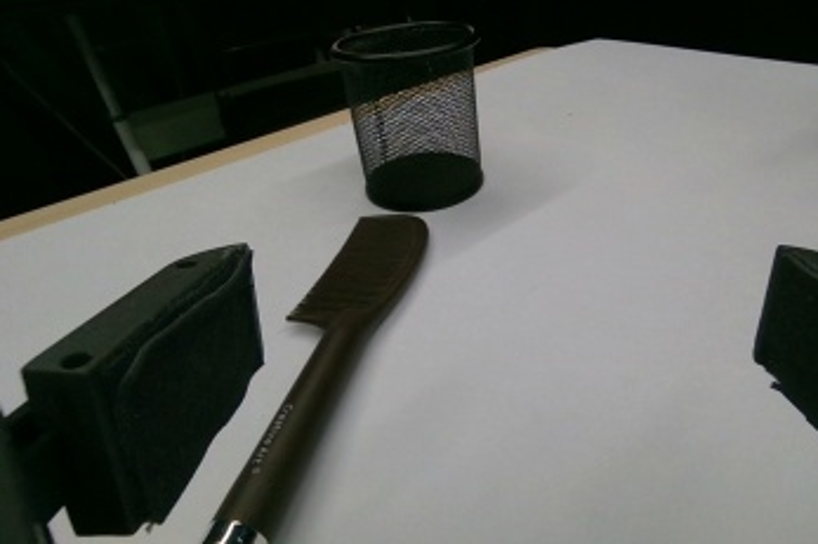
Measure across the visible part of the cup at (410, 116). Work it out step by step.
Real size ≈ 7.5 cm
Edges: (352, 118), (474, 114)
Size in the image = √((474 - 352)² + (118 - 114)²) = 122 px
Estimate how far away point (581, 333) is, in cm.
23.0
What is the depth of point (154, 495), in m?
0.066
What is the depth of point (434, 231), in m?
0.310
